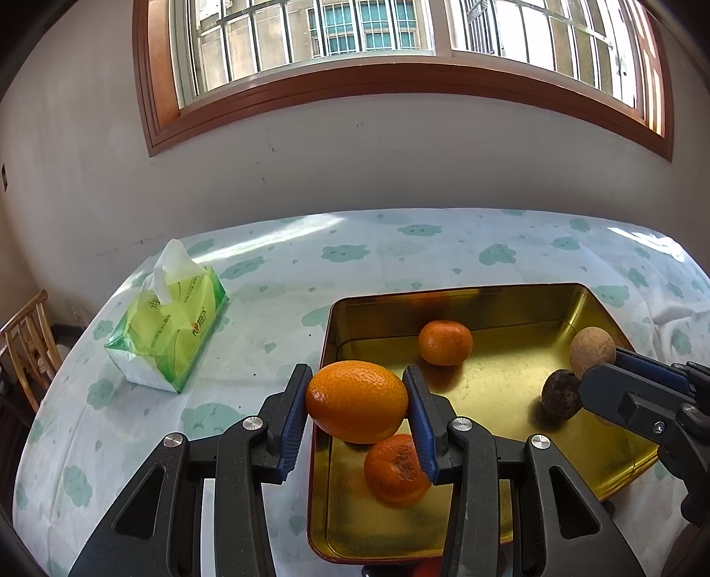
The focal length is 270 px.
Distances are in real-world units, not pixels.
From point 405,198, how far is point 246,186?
37.0cm

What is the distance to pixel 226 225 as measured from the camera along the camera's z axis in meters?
0.639

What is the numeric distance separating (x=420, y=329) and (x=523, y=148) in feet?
1.696

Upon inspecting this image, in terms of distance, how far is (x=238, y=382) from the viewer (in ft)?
0.704

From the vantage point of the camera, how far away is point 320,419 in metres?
0.097

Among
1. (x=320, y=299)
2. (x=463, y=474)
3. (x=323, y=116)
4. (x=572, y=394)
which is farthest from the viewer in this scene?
(x=323, y=116)

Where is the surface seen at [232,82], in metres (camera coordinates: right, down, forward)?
(-0.330, -0.582, 0.497)

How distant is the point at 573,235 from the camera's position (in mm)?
361

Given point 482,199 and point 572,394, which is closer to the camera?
point 572,394

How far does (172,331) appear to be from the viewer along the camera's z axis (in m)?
0.206

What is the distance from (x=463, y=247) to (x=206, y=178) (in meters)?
0.607

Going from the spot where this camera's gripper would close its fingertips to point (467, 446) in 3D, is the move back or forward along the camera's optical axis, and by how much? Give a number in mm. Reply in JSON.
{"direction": "back", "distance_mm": 64}

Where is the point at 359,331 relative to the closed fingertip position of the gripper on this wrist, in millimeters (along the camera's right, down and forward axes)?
(3, -9, 98)

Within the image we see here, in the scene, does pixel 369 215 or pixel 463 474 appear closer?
pixel 463 474

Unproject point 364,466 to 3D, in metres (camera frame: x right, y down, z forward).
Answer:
(0.005, 0.093, 0.134)

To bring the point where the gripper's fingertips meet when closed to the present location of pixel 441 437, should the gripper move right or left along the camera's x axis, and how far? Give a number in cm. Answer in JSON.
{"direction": "right", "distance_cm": 2.6}

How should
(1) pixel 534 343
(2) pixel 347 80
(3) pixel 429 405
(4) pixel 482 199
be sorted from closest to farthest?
(3) pixel 429 405 → (1) pixel 534 343 → (2) pixel 347 80 → (4) pixel 482 199

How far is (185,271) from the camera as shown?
230mm

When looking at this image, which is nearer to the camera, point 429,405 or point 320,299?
point 429,405

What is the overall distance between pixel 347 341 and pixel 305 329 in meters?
0.050

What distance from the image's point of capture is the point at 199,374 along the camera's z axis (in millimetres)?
223

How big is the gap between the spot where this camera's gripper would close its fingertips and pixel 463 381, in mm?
108

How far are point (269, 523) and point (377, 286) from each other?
24.9 centimetres

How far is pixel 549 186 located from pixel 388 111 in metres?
0.405

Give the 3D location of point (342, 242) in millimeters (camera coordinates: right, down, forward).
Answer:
(-21, -85, 388)

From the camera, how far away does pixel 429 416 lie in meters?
0.083

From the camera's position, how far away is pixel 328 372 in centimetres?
10.3
